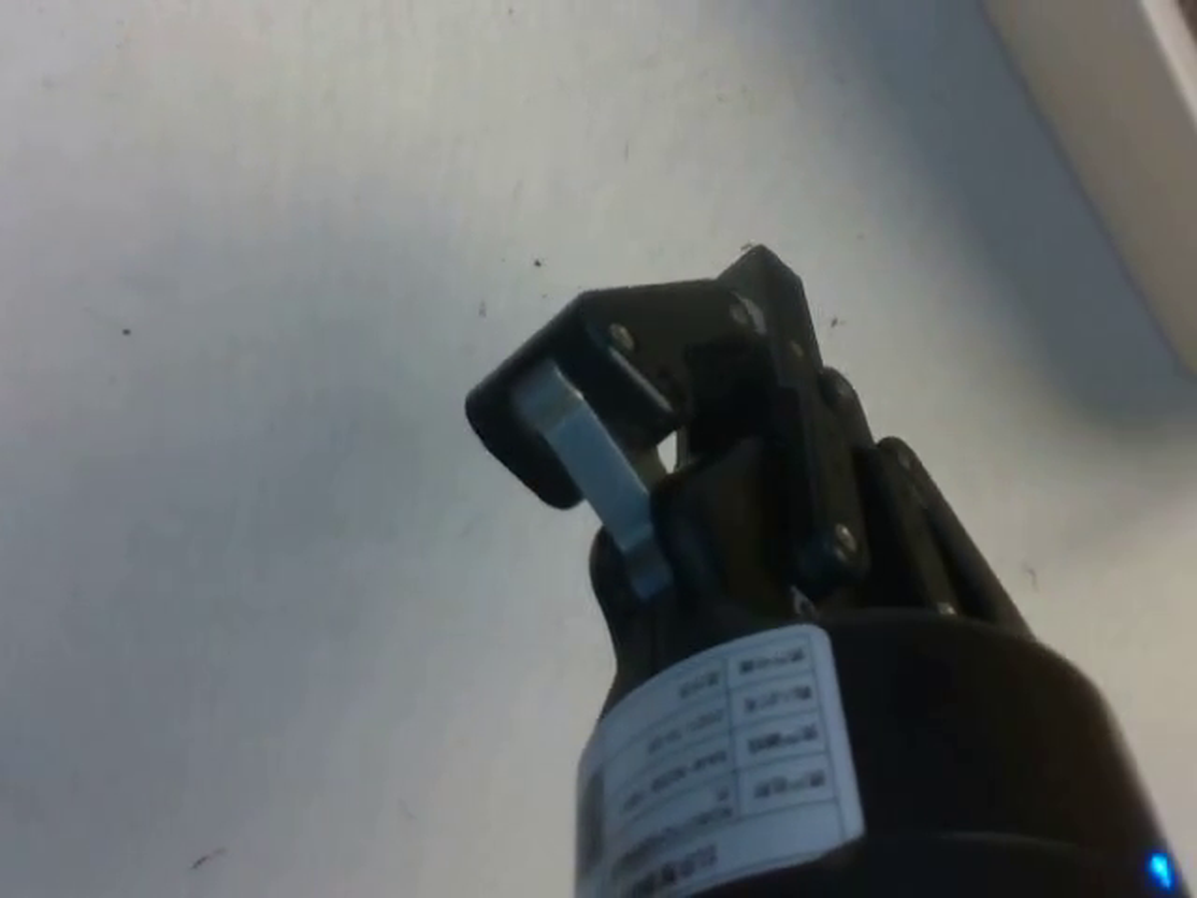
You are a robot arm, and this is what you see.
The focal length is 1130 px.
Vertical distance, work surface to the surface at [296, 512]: 0.0 cm.
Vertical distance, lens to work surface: 39.0 cm.
